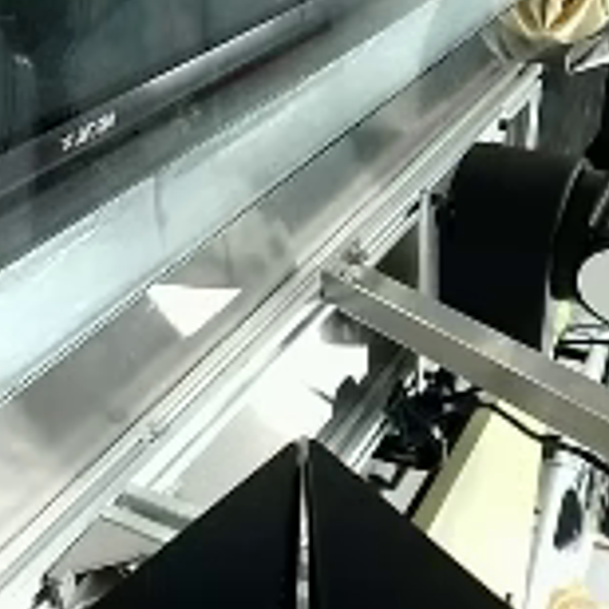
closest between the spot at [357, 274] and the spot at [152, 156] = The spot at [152, 156].
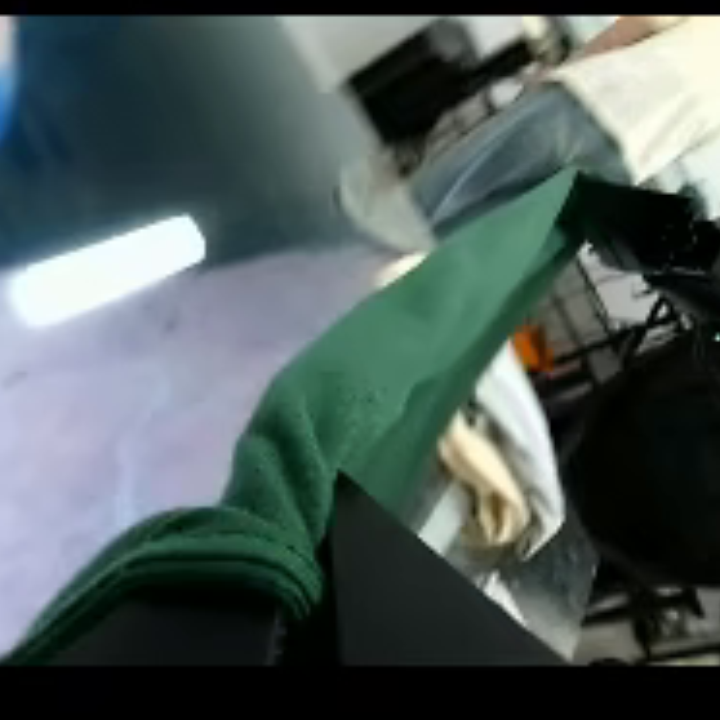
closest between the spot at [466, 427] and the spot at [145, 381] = The spot at [145, 381].
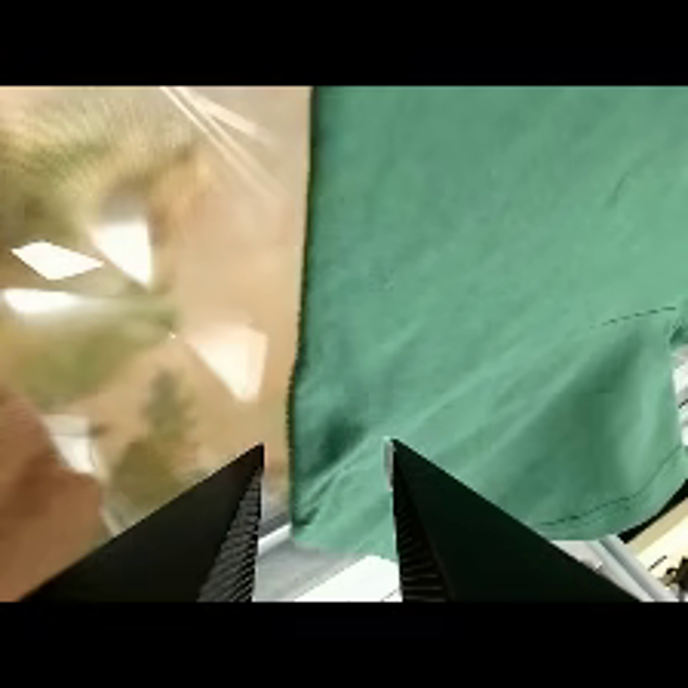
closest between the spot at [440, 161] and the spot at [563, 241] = The spot at [440, 161].
